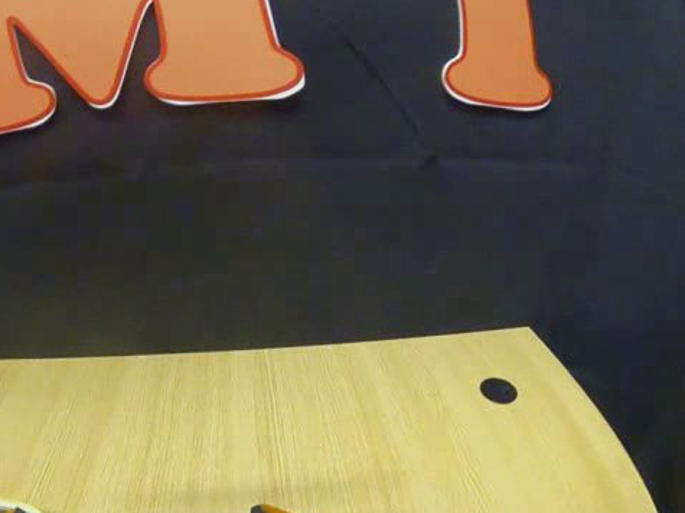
[request] Let me know how far beyond the surface at 26,229 the surface at 266,291 sits along the viewing direction. Tell me briefly.
[reply] Roughly 131 millimeters.
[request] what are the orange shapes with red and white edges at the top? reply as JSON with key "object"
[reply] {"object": "large cut-out letters"}
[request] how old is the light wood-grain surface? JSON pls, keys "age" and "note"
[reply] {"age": null, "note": "can't tell its age from a photo"}
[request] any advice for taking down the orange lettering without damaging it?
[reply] Ease each letter off slowly from its edges, supporting it so it doesn't bend or tear.
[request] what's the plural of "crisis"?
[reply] crises
